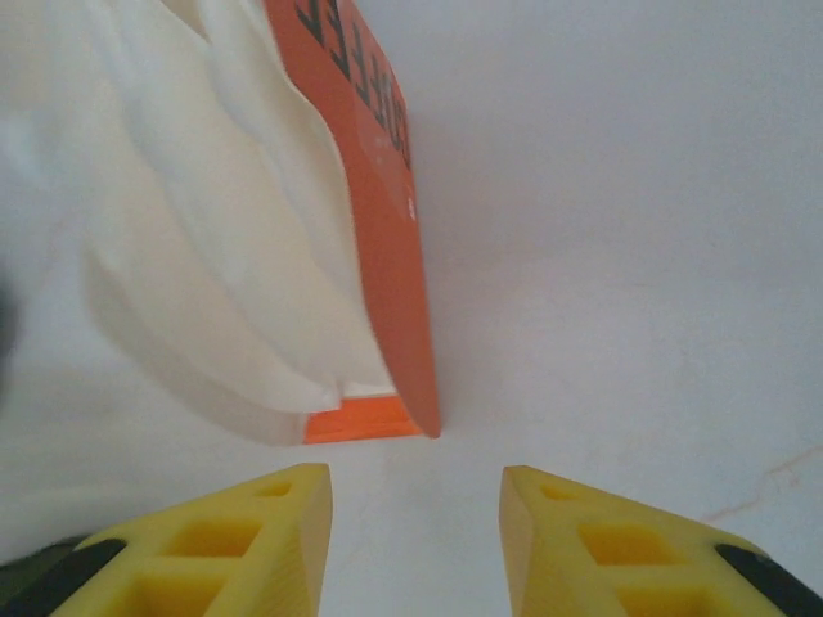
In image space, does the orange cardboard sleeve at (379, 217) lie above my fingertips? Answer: Yes.
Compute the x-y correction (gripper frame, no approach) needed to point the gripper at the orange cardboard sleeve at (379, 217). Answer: 1.0 cm left; 3.4 cm up.
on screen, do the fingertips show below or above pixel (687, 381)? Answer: Below.
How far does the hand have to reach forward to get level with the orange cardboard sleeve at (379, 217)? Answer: 6.0 cm.
